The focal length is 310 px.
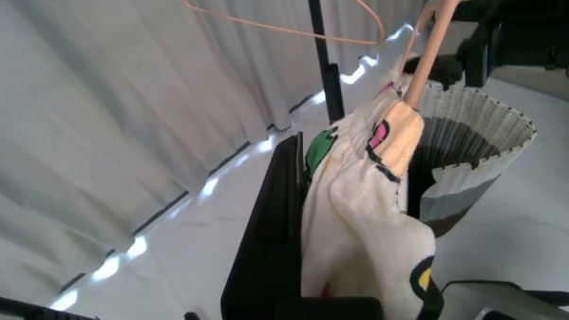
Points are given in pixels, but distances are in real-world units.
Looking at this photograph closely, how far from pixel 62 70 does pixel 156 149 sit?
47.3cm

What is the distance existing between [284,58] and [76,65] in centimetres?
84.7

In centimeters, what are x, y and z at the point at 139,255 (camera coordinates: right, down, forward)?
(-65.7, 43.5, 140.2)

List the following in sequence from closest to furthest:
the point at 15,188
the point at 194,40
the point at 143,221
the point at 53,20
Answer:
the point at 53,20 < the point at 15,188 < the point at 194,40 < the point at 143,221

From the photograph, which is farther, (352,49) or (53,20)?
(352,49)

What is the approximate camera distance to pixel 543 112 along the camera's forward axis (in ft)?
4.524

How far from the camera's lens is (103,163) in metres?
1.232

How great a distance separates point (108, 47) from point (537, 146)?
5.550 feet

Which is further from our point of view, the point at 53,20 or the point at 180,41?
the point at 180,41

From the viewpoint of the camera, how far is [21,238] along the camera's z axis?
112.1 centimetres

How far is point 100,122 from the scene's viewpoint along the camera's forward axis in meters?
1.134

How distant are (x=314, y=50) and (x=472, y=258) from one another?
113.9 cm

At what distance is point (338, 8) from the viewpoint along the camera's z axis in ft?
4.703

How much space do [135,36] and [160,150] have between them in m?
0.473

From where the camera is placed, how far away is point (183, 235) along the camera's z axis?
4.631 feet

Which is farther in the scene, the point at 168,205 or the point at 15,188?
the point at 168,205

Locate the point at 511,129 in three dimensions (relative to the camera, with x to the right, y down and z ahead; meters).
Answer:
(0.670, -0.090, 0.908)

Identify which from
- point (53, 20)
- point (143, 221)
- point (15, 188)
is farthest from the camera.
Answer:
point (143, 221)

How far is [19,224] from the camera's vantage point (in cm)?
109.2

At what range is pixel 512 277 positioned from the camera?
103.0 centimetres

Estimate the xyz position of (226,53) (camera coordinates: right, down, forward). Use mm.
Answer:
(-242, -443, 1292)

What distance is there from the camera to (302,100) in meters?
1.706

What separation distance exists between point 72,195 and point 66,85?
464 mm
